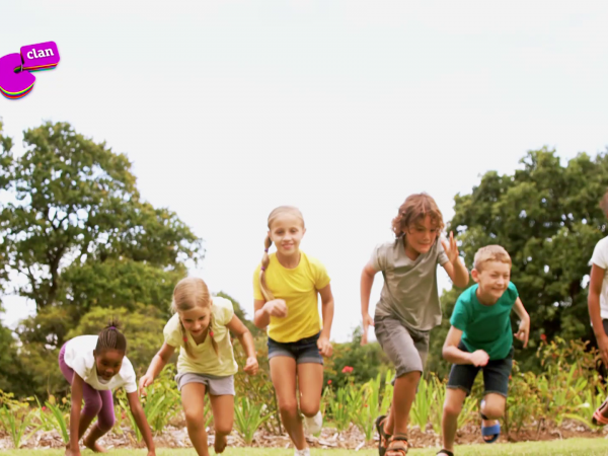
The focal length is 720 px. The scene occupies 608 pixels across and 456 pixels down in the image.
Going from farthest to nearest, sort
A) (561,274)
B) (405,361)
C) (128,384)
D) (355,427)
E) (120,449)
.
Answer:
(561,274) > (355,427) > (120,449) > (128,384) > (405,361)

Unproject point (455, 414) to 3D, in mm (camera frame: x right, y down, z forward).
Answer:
(1144, 1412, 5403)

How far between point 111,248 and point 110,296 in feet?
9.03

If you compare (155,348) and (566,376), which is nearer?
(566,376)

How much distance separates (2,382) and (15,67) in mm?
18753

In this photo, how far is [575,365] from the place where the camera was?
400 inches

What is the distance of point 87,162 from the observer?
1301 inches

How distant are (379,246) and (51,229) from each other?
29.0 m

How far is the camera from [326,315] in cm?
563

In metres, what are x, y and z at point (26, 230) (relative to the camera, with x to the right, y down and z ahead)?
(-11.92, 0.11, 31.75)

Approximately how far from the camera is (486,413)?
5357 mm

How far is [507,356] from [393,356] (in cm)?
96

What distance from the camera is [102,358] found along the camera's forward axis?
6.01 m

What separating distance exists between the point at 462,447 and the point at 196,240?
2969cm

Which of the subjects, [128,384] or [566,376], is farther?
[566,376]

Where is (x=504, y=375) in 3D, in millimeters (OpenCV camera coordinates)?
(1528, 1126, 5447)

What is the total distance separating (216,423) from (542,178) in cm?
2403

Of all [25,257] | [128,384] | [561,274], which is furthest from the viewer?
[25,257]

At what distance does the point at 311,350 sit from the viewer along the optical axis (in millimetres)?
5590

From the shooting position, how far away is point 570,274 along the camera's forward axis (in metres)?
24.7

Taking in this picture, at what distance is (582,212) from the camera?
26275 millimetres

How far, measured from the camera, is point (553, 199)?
2717 cm

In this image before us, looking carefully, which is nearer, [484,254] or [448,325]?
[484,254]
